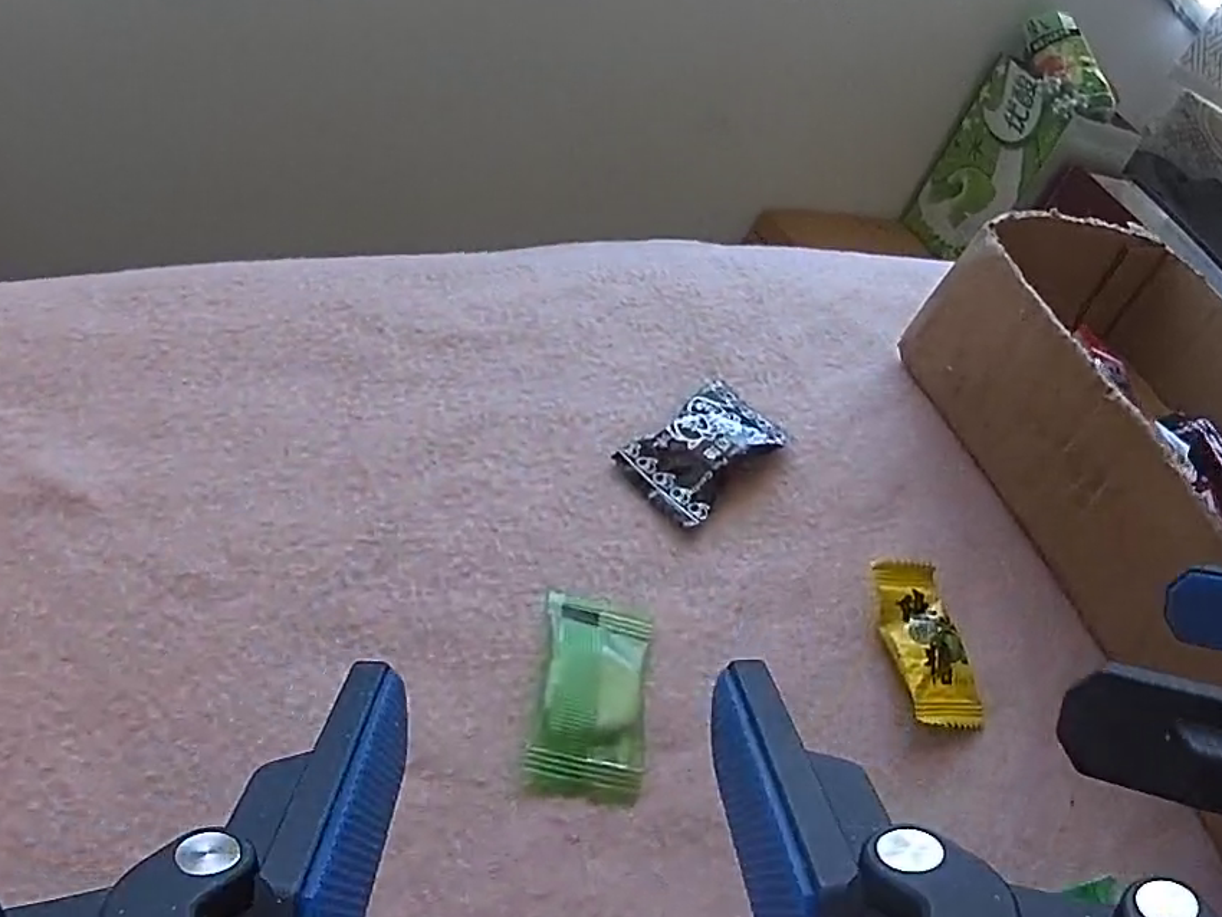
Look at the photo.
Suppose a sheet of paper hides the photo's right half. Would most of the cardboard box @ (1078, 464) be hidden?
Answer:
Yes
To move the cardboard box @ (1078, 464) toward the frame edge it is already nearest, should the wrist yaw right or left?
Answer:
Left
